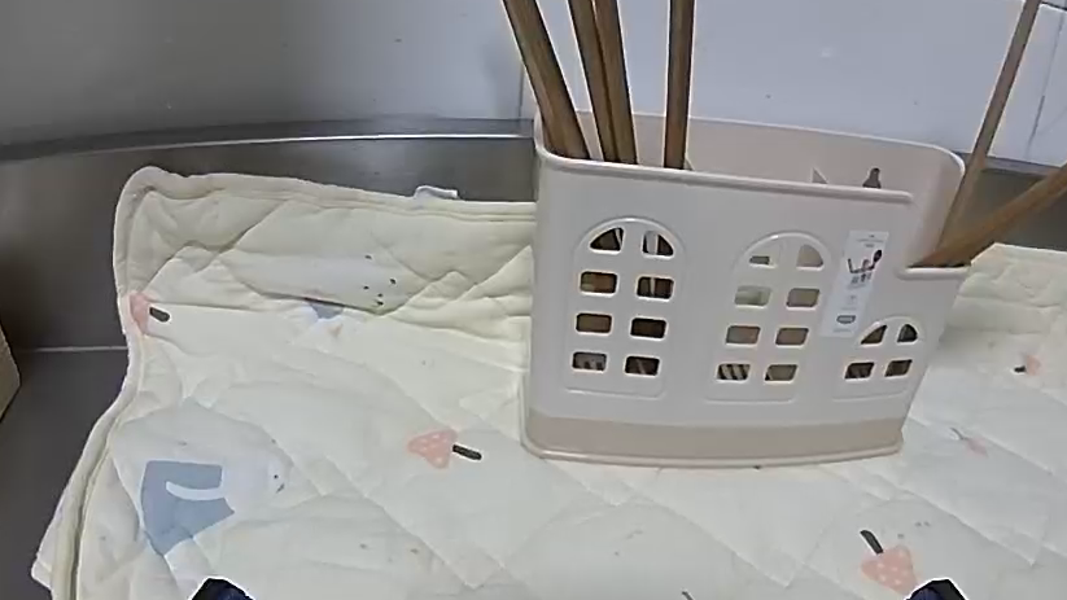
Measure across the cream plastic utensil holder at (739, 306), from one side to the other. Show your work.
Physical span ~ 15.3 cm
Opposite edges: (737, 464), (758, 126)
Span in the image = sqrt((758 - 737)**2 + (464 - 126)**2) = 339 px
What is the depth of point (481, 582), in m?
0.297
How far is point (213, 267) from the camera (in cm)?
36.9
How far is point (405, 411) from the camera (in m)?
0.369
